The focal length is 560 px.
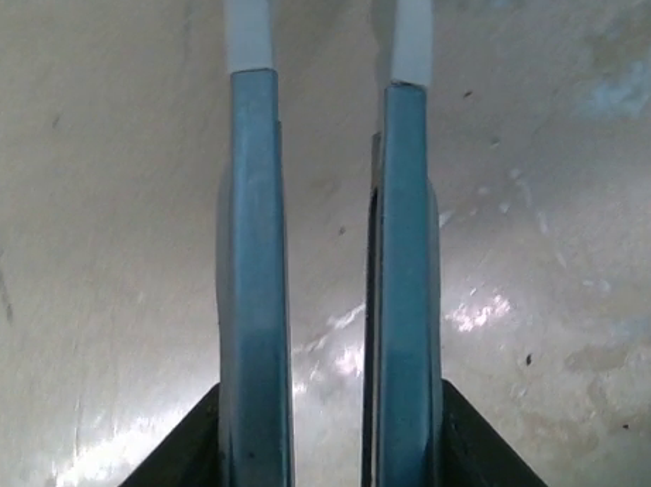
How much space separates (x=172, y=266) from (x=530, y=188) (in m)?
0.104

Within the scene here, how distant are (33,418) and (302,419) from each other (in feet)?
0.267

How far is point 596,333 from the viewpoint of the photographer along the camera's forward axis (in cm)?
16.5

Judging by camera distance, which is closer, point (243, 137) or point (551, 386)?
point (243, 137)

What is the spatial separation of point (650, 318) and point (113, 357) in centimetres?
16.0

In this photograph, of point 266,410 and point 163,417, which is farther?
point 163,417

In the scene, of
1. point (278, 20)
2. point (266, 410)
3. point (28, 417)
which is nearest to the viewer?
point (266, 410)

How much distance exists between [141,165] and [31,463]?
9.9cm

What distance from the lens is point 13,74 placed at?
147mm

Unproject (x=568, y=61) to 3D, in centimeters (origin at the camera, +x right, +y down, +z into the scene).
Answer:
(6.7, -5.0, 14.9)

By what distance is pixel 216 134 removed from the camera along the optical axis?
5.97 inches

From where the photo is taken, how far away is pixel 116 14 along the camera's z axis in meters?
0.145

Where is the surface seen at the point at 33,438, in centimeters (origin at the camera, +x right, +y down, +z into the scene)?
(-8.9, 5.9, 16.9)

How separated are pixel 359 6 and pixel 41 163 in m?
0.098

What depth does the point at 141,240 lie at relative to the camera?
157 mm

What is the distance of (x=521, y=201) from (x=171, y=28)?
0.354ft

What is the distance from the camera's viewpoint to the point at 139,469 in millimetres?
67

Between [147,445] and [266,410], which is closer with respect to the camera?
[266,410]

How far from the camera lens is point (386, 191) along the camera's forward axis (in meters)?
0.080

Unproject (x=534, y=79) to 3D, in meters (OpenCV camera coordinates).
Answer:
(0.057, -0.045, 0.150)

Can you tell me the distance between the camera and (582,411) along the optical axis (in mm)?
170

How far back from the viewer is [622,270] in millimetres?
162

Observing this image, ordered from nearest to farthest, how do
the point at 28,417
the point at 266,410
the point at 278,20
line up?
the point at 266,410 → the point at 278,20 → the point at 28,417
